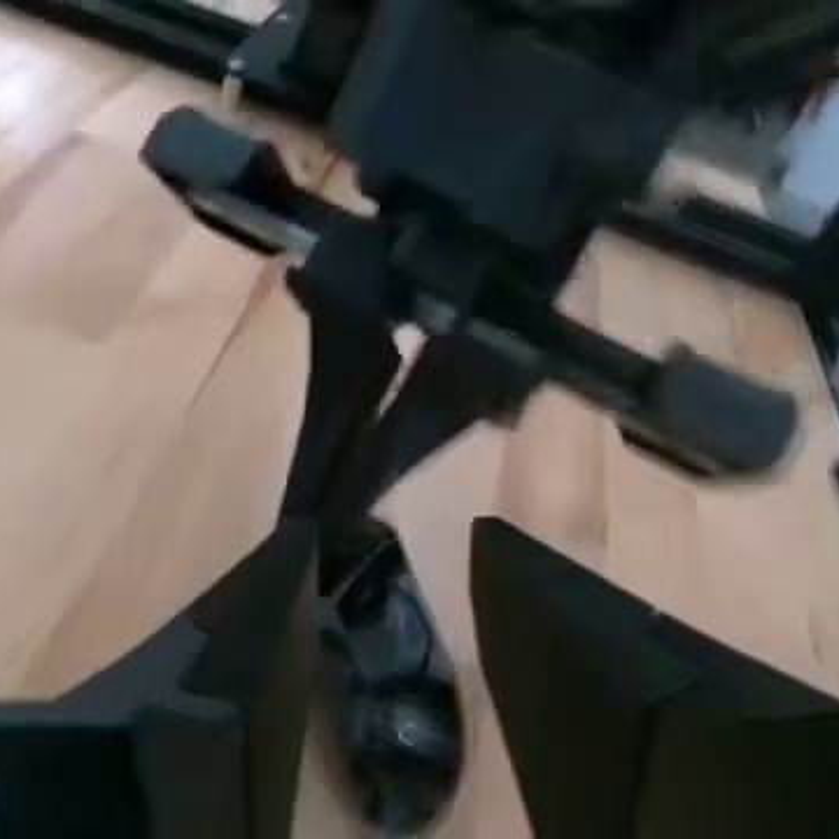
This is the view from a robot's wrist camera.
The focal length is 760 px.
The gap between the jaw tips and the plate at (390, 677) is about 111 millimeters.
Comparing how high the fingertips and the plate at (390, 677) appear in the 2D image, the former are higher.
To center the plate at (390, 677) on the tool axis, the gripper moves 6 millimeters to the right and 81 millimeters down.
